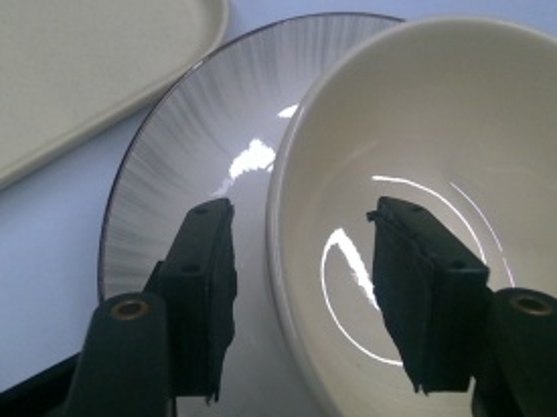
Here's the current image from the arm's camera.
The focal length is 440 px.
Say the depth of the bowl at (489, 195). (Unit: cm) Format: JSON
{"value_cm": 16.0}
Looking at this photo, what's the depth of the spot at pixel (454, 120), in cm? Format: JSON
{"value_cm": 14.6}
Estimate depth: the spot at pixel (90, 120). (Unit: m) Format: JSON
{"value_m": 0.157}
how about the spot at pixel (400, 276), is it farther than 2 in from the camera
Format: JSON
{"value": true}
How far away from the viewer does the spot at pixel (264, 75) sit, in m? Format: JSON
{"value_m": 0.154}
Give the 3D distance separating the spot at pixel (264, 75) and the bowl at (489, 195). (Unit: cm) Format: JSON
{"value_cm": 9.1}
